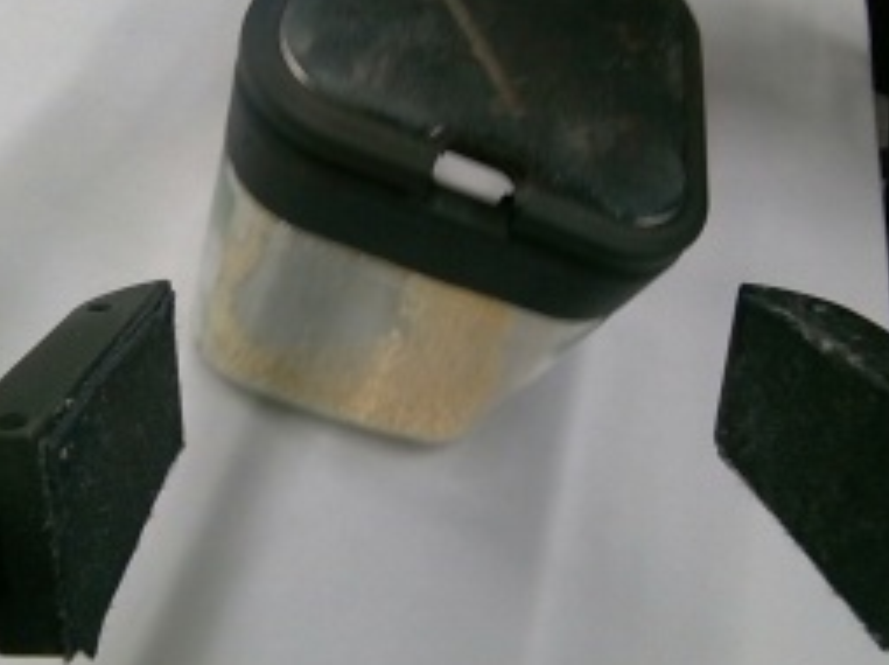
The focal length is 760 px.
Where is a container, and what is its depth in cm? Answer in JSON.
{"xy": [460, 194], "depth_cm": 10.6}
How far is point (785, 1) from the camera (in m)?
0.32
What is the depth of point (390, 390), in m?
0.15
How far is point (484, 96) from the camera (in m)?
0.11
